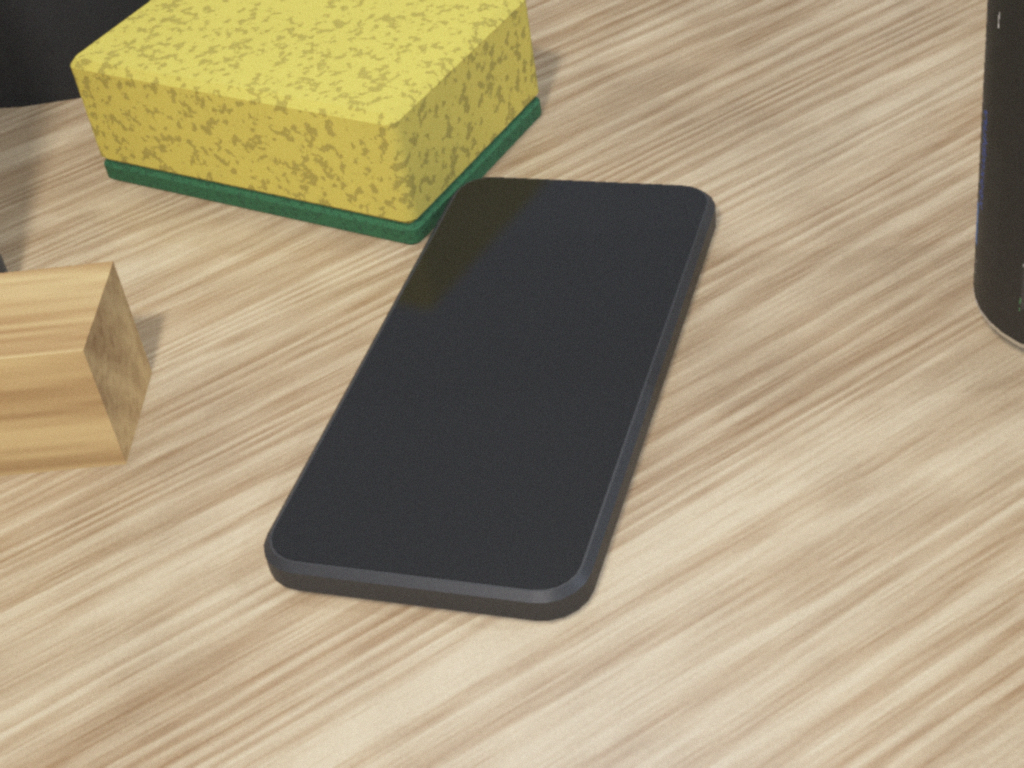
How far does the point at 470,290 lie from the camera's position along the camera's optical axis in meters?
0.392

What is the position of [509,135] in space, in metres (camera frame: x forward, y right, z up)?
(0.451, -0.001, 0.067)

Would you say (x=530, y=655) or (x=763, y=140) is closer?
(x=530, y=655)

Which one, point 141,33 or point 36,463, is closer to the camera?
point 36,463

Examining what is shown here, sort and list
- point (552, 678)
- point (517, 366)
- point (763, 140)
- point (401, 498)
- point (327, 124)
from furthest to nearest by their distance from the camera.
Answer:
point (763, 140), point (327, 124), point (517, 366), point (401, 498), point (552, 678)

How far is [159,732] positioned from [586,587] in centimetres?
8.5

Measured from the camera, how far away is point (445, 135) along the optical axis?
1.386 ft

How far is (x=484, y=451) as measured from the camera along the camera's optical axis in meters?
0.347

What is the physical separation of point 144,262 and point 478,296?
0.100 m

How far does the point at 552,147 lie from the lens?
1.483 feet

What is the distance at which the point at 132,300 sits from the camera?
16.64 inches

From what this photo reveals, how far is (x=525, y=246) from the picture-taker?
0.403 m

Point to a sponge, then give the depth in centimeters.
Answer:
(313,104), 41.1 centimeters

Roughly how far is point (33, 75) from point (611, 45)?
0.175 metres

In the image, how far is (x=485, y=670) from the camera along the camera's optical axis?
31.2 centimetres

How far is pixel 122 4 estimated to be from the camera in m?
0.497

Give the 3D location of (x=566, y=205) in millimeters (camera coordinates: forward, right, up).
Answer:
(414, 14, 44)
